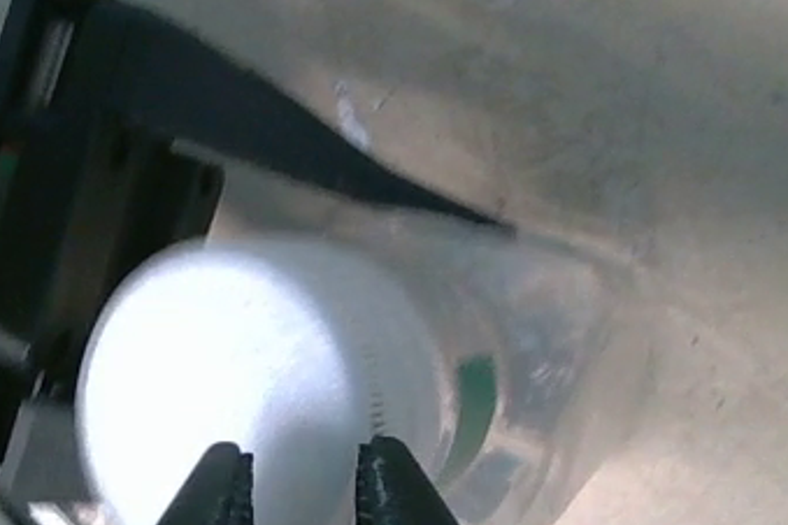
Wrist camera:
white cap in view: Yes.
